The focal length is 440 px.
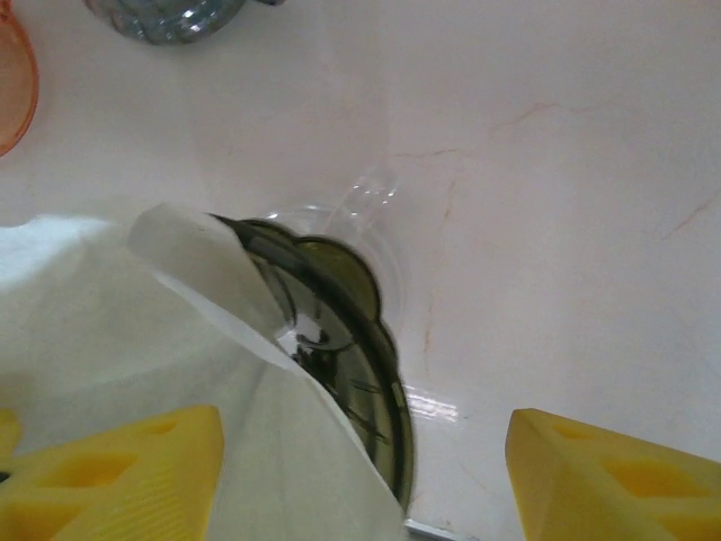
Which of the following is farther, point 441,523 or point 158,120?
point 441,523

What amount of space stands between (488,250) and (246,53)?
0.588 feet

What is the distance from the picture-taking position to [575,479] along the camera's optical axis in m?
0.066

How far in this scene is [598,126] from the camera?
24.2 cm

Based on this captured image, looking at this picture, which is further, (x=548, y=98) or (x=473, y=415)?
(x=473, y=415)

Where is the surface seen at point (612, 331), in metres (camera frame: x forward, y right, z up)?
(0.257, 0.149, -0.036)

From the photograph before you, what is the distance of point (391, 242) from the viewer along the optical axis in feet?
0.853

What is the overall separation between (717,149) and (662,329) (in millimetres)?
103

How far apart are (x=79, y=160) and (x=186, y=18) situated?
0.111 meters

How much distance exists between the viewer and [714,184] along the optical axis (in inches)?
9.49

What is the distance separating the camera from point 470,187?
0.827 ft

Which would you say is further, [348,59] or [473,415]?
[473,415]

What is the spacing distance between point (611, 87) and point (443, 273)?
0.136m

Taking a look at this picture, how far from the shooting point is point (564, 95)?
0.790 ft

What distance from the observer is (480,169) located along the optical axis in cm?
25.0

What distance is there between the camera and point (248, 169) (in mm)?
261

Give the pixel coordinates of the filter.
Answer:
(135, 361)

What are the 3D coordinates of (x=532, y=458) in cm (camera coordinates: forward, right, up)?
(8.1, 3.2, -3.4)
